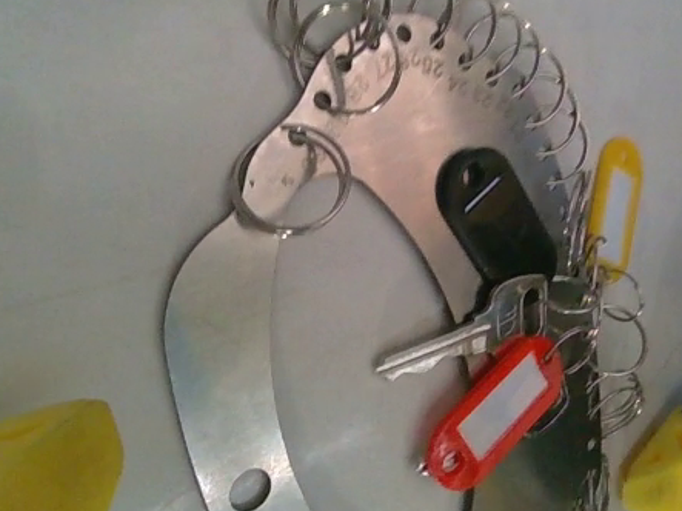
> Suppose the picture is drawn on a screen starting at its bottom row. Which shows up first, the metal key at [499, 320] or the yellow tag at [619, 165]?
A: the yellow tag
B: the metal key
B: the metal key
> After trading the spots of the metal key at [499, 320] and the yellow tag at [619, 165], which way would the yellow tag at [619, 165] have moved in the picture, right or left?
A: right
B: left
B: left
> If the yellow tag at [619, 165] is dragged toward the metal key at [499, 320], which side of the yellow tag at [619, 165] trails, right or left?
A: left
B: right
B: right
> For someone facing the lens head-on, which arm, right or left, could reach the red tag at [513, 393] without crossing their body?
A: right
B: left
B: left
